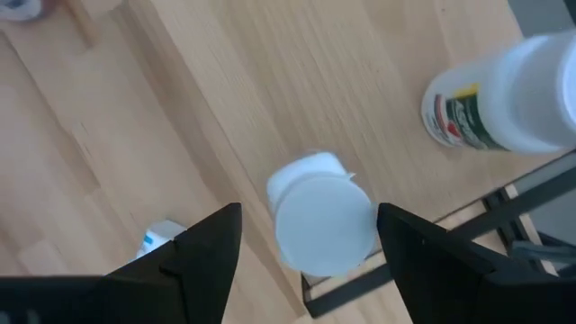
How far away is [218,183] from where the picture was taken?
1.120ft

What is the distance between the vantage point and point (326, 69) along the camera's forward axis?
0.609ft

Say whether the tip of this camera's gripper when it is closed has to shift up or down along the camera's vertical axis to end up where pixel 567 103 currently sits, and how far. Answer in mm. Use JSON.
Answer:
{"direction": "up", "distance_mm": 39}

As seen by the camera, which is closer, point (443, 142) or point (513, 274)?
point (513, 274)

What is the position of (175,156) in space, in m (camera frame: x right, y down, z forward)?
(-0.127, -0.010, 0.338)

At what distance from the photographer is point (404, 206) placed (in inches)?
7.64

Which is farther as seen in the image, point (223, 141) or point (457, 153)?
point (223, 141)

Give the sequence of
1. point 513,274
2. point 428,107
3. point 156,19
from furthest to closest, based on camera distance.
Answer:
1. point 156,19
2. point 428,107
3. point 513,274

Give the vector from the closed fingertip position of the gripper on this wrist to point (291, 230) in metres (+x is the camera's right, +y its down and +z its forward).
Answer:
(-0.008, 0.007, 0.002)

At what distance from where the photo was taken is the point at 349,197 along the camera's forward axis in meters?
0.110

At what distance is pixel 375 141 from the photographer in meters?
0.190

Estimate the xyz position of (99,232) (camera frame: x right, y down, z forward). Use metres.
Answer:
(-0.221, 0.081, 0.347)

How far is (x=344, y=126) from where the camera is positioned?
7.44 inches

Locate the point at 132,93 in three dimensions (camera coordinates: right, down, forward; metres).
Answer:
(-0.173, -0.081, 0.331)

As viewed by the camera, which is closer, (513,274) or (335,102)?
(513,274)

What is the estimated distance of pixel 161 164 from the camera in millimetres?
339

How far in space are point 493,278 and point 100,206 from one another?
15.27 inches

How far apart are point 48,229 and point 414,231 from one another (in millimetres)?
419

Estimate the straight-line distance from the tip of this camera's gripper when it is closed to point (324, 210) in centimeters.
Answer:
0.5

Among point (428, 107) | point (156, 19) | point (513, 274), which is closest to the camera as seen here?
point (513, 274)

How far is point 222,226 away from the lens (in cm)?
8.3

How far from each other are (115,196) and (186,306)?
0.334m

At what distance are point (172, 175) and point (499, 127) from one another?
0.312 m

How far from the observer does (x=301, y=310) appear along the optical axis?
0.357 meters

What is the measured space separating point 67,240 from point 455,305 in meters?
0.416

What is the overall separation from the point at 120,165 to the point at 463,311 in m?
0.361

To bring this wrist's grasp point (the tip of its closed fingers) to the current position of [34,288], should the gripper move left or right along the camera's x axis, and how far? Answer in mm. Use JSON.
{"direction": "left", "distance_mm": 40}
